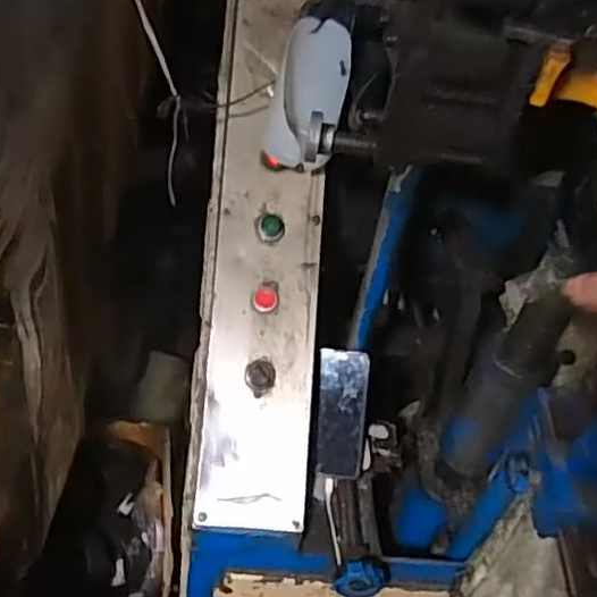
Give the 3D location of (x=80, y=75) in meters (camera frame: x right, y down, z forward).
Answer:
(-0.233, -0.237, 0.768)

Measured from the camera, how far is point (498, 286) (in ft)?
3.07

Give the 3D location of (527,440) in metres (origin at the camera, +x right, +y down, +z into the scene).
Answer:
(0.215, 0.135, 0.698)

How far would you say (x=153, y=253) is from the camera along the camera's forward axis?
1.71m

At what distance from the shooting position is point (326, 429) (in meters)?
0.91

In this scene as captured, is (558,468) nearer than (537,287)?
Yes

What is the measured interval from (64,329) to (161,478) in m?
0.53

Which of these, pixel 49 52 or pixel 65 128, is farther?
pixel 65 128

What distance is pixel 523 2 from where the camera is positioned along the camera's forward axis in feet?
2.02

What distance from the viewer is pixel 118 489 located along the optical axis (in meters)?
1.15

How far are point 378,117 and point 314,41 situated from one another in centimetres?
20.3

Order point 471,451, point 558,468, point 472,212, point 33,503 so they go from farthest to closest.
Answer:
1. point 472,212
2. point 471,451
3. point 33,503
4. point 558,468

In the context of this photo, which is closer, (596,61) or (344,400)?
(596,61)

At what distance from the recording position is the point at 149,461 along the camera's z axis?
119.3 centimetres

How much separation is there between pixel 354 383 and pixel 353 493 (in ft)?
0.45

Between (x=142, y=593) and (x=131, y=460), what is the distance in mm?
209

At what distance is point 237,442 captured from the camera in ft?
2.74

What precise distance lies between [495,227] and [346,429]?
1.207ft

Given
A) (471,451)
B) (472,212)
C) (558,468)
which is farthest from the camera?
(472,212)

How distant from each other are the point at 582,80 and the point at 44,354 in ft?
1.88

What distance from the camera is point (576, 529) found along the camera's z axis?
0.60 metres

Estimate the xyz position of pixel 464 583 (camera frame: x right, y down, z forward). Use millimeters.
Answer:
(195, 336, 858)

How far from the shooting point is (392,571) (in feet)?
2.92
